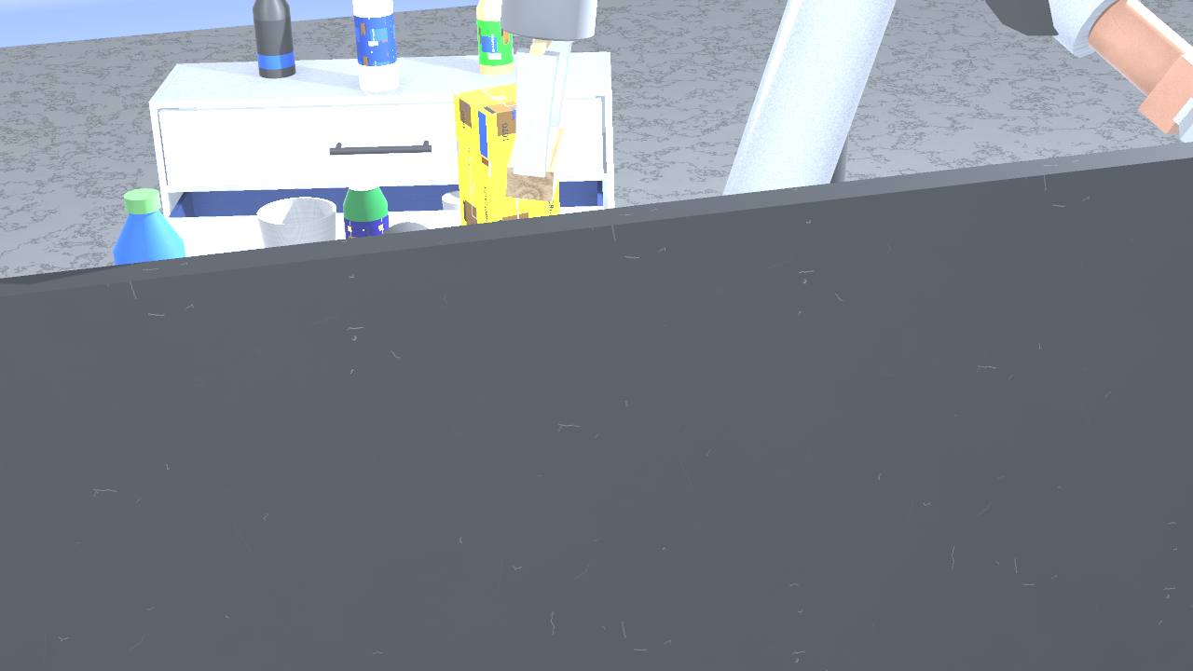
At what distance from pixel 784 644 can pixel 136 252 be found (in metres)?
0.881

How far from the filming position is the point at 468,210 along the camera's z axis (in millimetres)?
1716

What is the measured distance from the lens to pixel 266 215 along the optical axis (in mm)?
1729

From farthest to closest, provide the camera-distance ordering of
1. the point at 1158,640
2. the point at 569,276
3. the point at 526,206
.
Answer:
1. the point at 526,206
2. the point at 1158,640
3. the point at 569,276

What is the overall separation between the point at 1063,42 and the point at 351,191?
75.5 cm

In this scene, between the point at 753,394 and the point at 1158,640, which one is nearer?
the point at 753,394

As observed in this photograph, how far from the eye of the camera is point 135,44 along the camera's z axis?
18.918 feet

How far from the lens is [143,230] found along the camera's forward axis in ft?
5.215

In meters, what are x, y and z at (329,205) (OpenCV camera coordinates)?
(-0.251, -0.122, 1.734)

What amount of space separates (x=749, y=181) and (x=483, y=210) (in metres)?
0.481

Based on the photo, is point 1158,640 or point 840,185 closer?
point 840,185

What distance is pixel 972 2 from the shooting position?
19.533 feet

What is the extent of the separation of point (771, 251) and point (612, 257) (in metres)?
0.071

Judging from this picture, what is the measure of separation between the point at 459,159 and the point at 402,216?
105.0 cm

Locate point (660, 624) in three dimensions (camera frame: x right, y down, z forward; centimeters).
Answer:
(3.0, 13.6, 86.5)

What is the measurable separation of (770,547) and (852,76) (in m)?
0.447

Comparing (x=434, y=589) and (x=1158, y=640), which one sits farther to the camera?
(x=1158, y=640)

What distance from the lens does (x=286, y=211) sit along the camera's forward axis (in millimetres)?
1747

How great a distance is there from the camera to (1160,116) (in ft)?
4.102

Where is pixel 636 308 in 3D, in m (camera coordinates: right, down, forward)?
(0.017, -0.011, 0.797)

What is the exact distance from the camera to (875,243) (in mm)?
813

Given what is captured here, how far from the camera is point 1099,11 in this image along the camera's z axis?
50.50 inches

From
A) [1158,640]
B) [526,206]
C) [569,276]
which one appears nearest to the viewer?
[569,276]
